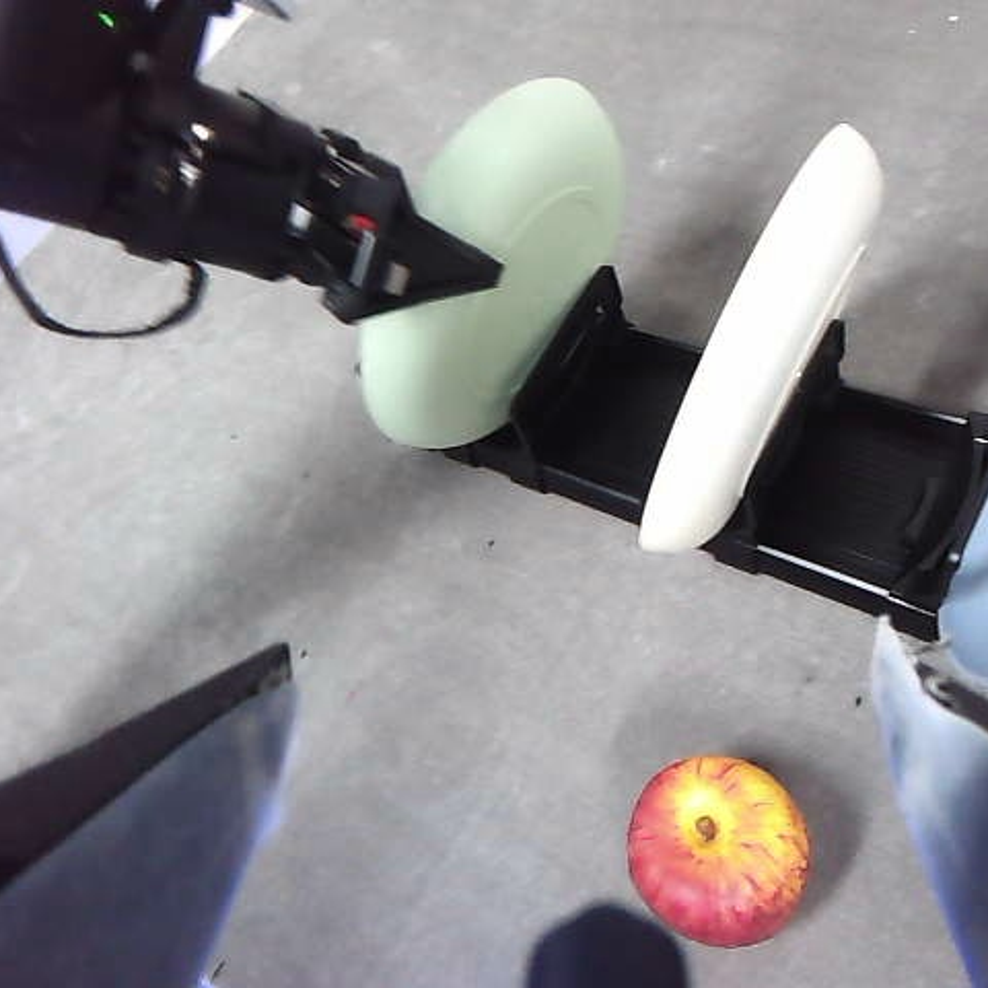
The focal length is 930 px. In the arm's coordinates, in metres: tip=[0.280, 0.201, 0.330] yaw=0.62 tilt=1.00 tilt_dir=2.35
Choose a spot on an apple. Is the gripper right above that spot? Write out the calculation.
Apple: pixel (721, 834)
Going straight down, the gripper lands at: (764, 978)
Gap right in the image: about -0.008 m
Gap up in the image: about 0.042 m
Image right, in the arm's axes = (cos(yaw), sin(yaw)) = (cos(0.62), sin(0.62)) = (0.814, 0.581)
Image up, in the arm's axes = (-sin(yaw), cos(yaw)) = (-0.581, 0.814)
Move = gap right * image right + gap up * image up = -0.008 * (0.814, 0.581) + 0.042 * (-0.581, 0.814) = (-0.031, 0.030) m
Target = tip + move = (0.280, 0.201) + (-0.031, 0.030) = (0.249, 0.231) m
Length of the move = sqrt((-0.031)^2 + 0.030^2) = 0.043 m
Lined up (within 0.02 m)? 0.043 >= 0.02, so no
